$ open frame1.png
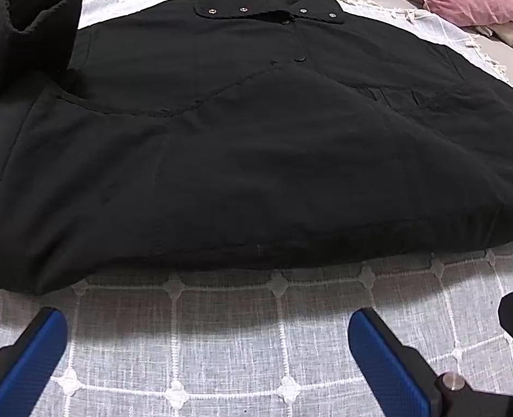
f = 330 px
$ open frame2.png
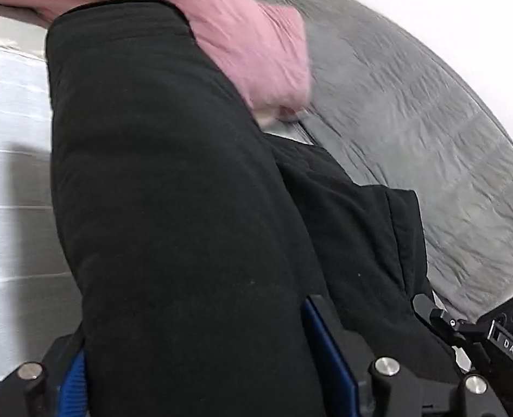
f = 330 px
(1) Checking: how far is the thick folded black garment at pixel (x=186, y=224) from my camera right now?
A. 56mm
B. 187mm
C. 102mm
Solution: C
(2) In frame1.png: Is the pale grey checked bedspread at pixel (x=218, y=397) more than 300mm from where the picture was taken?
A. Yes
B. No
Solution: B
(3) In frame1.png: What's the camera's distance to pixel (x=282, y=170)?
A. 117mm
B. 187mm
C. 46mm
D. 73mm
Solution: B
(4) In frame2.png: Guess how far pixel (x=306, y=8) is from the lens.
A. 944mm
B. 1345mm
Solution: B
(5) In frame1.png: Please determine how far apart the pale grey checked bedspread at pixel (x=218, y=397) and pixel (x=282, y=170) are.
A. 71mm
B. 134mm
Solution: B
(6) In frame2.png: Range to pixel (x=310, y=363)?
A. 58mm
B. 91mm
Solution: B
